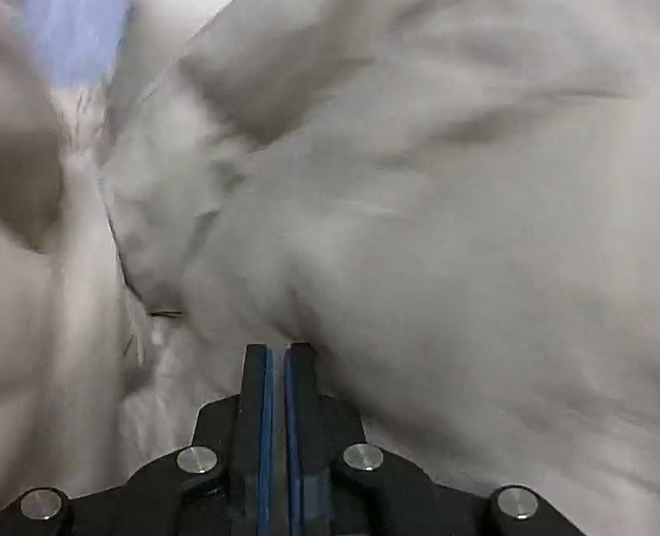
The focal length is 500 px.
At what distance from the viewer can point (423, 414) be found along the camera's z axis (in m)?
0.099

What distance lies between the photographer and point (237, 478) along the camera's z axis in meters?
0.072

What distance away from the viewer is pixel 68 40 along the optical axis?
328 millimetres

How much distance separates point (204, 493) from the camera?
6.9 cm

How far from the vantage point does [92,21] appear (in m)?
0.301

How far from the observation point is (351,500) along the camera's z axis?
0.069 m

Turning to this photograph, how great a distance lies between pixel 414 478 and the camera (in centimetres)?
6.9

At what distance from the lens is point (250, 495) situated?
0.227 feet

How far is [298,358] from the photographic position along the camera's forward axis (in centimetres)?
10.8
